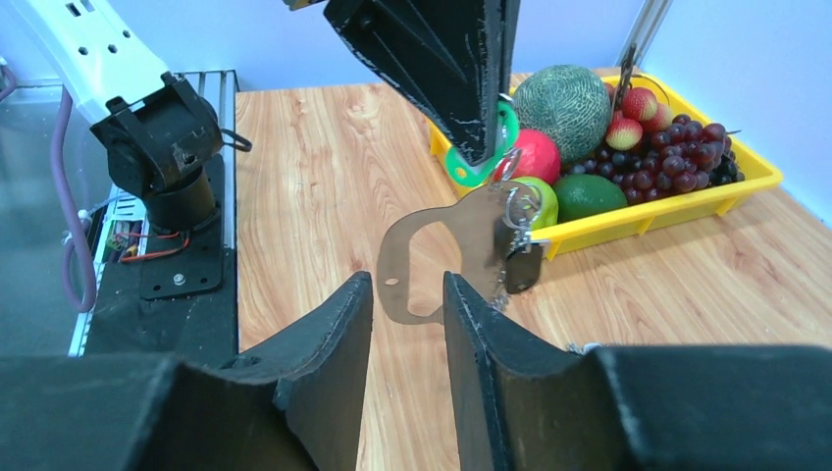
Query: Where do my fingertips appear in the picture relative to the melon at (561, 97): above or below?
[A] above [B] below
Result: B
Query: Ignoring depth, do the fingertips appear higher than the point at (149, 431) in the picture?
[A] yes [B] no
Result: A
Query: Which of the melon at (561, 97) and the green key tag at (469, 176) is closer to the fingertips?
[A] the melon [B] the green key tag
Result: B
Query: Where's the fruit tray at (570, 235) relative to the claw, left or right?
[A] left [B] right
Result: B
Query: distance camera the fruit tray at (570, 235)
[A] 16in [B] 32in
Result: A
